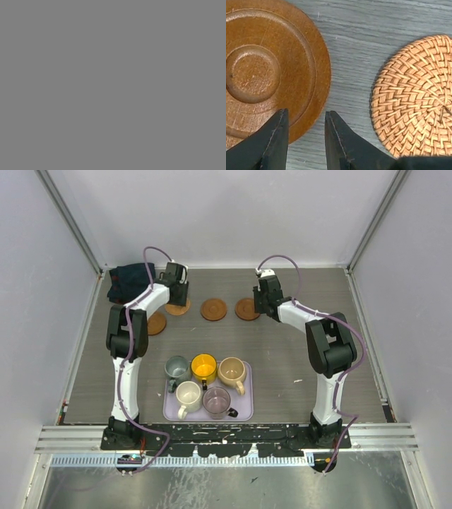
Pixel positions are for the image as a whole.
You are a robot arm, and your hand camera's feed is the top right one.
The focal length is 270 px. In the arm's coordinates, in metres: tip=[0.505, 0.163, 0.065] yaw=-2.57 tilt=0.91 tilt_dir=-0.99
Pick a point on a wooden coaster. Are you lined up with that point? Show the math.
Wooden coaster: at (253, 70)
Spot straight below the gripper: (307, 111)
Error right in the picture ≈ -0.039 m
Error up in the picture ≈ 0.028 m
Picture right, in the arm's axes = (cos(yaw), sin(yaw)) = (cos(-2.57), sin(-2.57)) = (-0.841, -0.541)
Picture up, in the arm's axes = (-sin(yaw), cos(yaw)) = (0.541, -0.841)
Move = error right * picture right + error up * picture up = -0.039 * (-0.841, -0.541) + 0.028 * (0.541, -0.841) = (0.048, -0.002) m
Goal = tip + move = (0.505, 0.163) + (0.048, -0.002) = (0.553, 0.161) m
Length of the move = sqrt(0.048^2 + (-0.002)^2) = 0.048 m
Lined up (within 0.02 m)? 0.048 >= 0.02, so no
